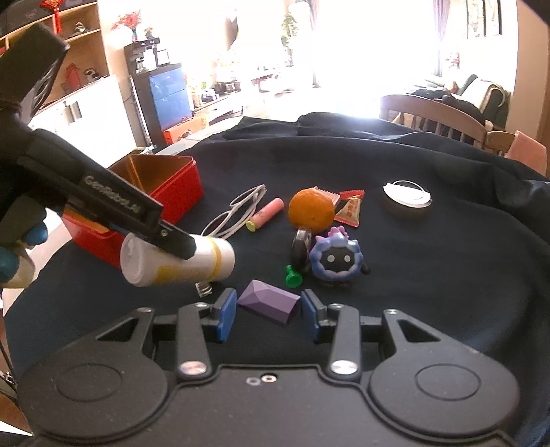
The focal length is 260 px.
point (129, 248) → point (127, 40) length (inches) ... 104.5
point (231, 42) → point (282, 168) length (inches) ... 137.5
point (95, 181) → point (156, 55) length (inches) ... 103.5
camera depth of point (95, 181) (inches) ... 3.8
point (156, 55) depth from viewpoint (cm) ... 183.0
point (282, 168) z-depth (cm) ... 40.9
